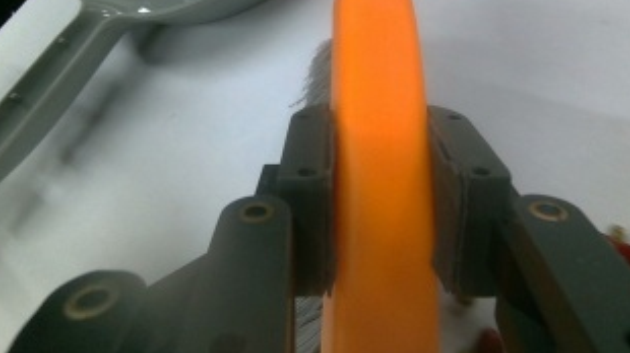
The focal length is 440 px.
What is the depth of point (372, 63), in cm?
8.8
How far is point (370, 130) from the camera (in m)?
0.085
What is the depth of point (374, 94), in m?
0.087
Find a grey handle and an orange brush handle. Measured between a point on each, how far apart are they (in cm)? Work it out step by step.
Grey handle: pixel (27, 112), depth ≈ 20.1 cm
Orange brush handle: pixel (381, 323), depth ≈ 7.1 cm
Gap in the image plane ≈ 15.3 cm
Depth gap = 20.1 − 7.1 = 13.0 cm
Straight-line distance = √(gap in the image plane² + depth gap²) = √(15.3² + 13.0²) = 20.1 cm
